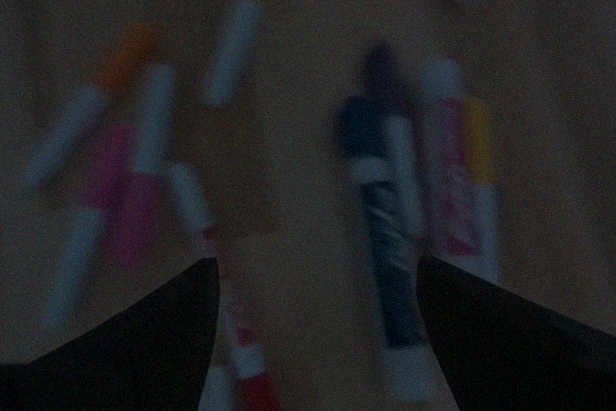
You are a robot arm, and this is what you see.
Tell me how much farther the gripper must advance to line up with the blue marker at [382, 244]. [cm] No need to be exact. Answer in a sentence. Depth-wise, along the approach, the blue marker at [382, 244] lies in front of the fingers by 5 cm.
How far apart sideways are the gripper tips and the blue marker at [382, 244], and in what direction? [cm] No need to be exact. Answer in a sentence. With respect to the gripper tips, the lateral displacement of the blue marker at [382, 244] is 3 cm to the right.
